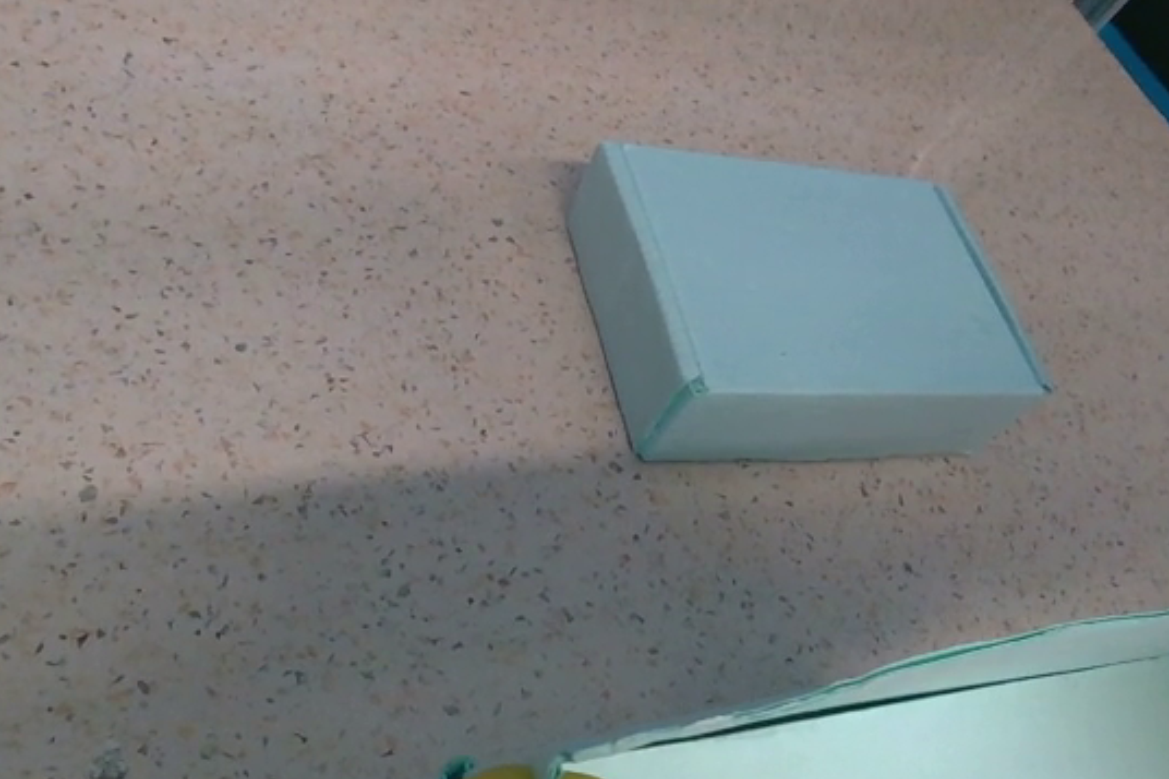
**Question:** i need the depth for the pale blue paper box
Measure in millimeters. Just the number.
**Answer:** 276

**Question:** What size is the pale blue paper box along its longest edge? Measure in millimeters. Just the number.
**Answer:** 158

